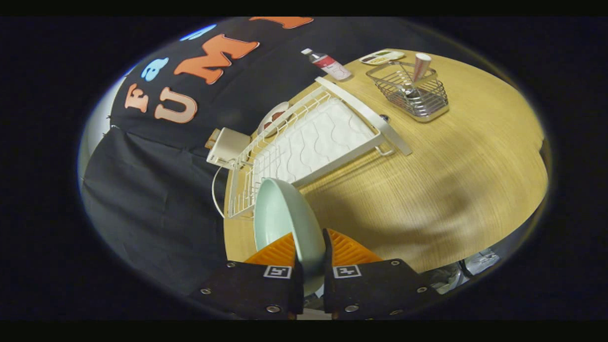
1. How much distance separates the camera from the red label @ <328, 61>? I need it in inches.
14.5
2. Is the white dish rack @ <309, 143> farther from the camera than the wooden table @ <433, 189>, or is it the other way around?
white dish rack
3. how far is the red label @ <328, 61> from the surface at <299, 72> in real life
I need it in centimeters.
27.6
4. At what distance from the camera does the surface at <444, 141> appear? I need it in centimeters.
16.2
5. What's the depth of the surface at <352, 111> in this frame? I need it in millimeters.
321
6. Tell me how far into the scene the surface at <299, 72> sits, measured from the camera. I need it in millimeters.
593
